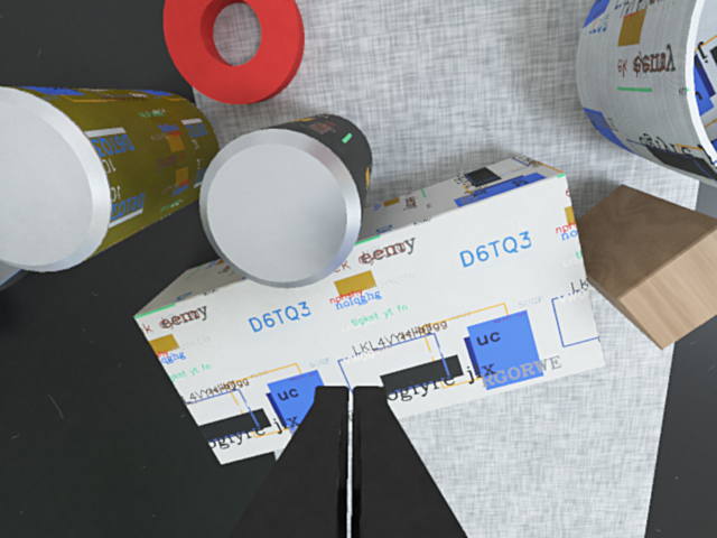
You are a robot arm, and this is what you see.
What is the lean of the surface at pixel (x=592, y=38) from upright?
Approximately 6 deg.
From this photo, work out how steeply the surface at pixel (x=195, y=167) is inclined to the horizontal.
Approximately 90 deg.
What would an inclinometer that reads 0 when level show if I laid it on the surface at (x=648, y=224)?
Approximately 90 deg.
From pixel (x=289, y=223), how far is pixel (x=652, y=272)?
Approximately 0.157 metres.
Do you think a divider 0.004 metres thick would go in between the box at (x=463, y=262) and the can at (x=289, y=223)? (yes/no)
Yes.
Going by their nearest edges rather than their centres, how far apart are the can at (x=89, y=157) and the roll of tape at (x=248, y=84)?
Approximately 0.011 metres.
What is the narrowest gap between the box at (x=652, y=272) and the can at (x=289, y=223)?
Approximately 0.118 metres.
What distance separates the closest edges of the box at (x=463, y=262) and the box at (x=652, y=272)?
Approximately 0.005 metres.
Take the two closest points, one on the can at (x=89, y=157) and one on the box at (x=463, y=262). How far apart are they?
Approximately 0.040 metres.
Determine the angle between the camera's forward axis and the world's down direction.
Approximately 21 deg.
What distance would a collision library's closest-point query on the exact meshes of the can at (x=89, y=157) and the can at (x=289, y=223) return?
Approximately 0.037 metres.
